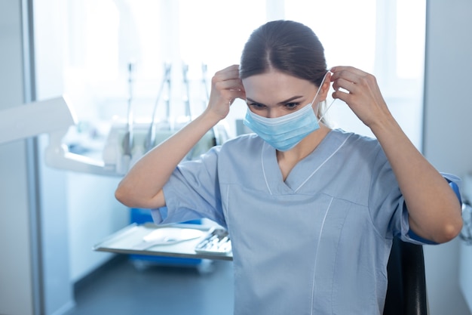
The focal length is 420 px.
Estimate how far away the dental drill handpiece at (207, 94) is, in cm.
154.9
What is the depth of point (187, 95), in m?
1.58
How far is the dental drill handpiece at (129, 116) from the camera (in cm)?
148.2
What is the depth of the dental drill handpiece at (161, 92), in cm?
146.4
